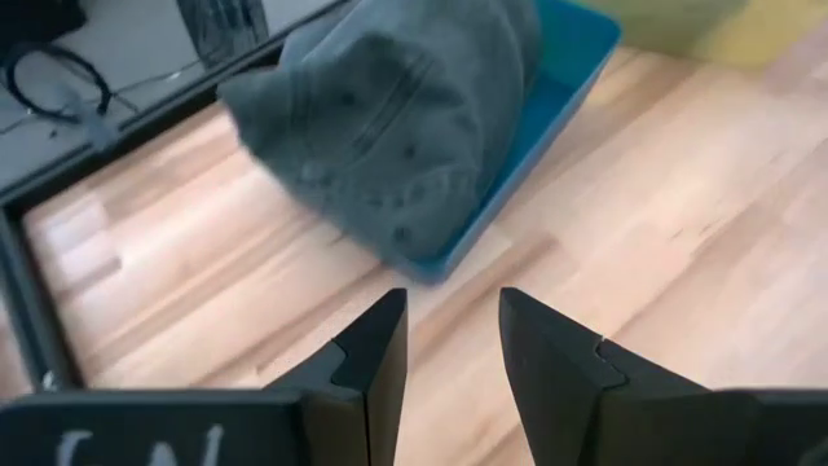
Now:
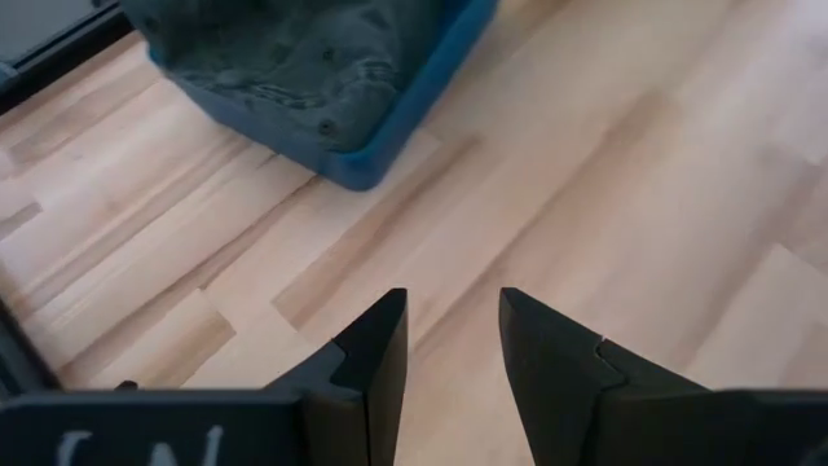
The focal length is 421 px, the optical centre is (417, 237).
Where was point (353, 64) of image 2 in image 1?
[437, 169]
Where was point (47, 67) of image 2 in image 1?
[148, 127]
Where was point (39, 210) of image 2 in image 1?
[119, 267]
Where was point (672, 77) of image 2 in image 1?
[778, 189]
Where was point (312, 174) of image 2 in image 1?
[378, 260]
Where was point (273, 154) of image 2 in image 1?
[343, 234]
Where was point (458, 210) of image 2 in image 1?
hidden
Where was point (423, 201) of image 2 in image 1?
[491, 303]
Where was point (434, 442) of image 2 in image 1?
out of view
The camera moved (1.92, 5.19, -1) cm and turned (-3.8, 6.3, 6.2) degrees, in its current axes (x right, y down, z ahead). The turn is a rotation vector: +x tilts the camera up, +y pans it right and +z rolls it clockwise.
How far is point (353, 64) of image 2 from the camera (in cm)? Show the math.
Match in image 1: (437, 169)
Lens distortion: small
Without the rotation = (437, 169) rotated by (3.8, -6.3, -6.2) degrees = (382, 141)
Parallax in y = 141 − 64 = 77 px
Pixels from centre = 141 − 237 = -96 px
Depth = (focal length × move down − pixels from centre × move ahead) ÷ parallax = (421 × 5.19 − (-96) × (-1)) ÷ 77 = (2184.99 − 96) ÷ 77 = 2088.99 ÷ 77 = 27.1 cm
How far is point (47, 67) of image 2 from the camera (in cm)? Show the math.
Match in image 1: (148, 127)
Lens distortion: small
Without the rotation = (148, 127) rotated by (3.8, -6.3, -6.2) degrees = (58, 122)
Parallax in y = 122 − 67 = 55 px
Pixels from centre = 122 − 237 = -115 px
Depth = (focal length × move down − pixels from centre × move ahead) ÷ parallax = (421 × 5.19 − (-115) × (-1)) ÷ 55 = (2184.99 − 115) ÷ 55 = 2069.99 ÷ 55 = 37.6 cm
